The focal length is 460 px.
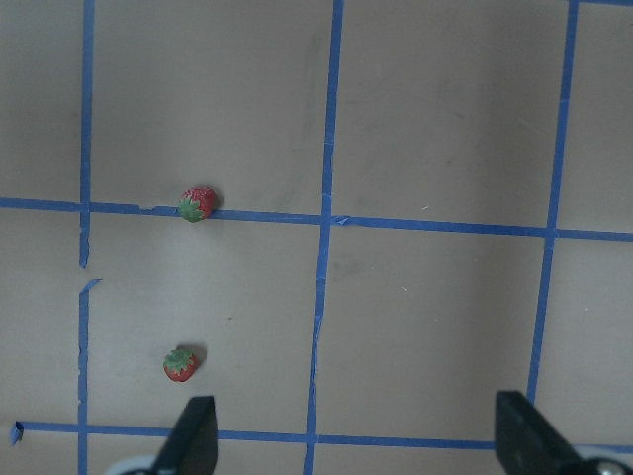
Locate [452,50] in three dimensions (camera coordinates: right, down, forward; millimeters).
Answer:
(134, -188, 457)

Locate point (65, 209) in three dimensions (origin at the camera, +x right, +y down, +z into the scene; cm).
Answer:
(-25.4, -3.0, 46.1)

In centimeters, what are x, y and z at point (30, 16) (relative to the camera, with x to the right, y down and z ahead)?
(-27.8, -21.6, 44.1)

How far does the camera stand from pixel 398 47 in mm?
455

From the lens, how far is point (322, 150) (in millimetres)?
464

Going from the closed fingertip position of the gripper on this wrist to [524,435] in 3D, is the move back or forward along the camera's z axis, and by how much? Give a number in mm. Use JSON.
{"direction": "back", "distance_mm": 36}

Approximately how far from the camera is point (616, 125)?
0.470 metres

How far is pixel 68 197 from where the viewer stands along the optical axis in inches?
18.13

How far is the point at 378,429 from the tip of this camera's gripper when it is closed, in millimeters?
373

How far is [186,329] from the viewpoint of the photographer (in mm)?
480

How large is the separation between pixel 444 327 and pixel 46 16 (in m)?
0.505

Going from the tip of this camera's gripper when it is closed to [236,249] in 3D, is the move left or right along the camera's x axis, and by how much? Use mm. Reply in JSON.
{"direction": "left", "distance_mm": 95}

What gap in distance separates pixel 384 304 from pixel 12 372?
39.5cm

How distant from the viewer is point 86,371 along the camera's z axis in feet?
1.574

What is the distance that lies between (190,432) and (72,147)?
0.420m

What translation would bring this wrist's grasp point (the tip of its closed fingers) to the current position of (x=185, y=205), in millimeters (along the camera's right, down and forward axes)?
(-138, -90, 276)

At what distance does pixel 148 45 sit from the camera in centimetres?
44.7

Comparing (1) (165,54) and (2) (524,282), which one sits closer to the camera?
(1) (165,54)

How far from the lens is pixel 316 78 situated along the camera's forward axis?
0.456 meters

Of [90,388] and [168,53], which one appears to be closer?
[168,53]

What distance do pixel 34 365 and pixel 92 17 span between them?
1.171ft

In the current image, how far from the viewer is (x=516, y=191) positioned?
1.556ft

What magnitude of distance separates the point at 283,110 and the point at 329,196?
0.097m

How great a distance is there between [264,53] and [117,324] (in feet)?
1.027
